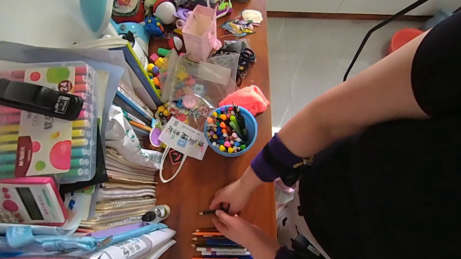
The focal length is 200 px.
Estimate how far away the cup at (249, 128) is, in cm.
56.2
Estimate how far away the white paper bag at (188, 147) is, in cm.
58.6
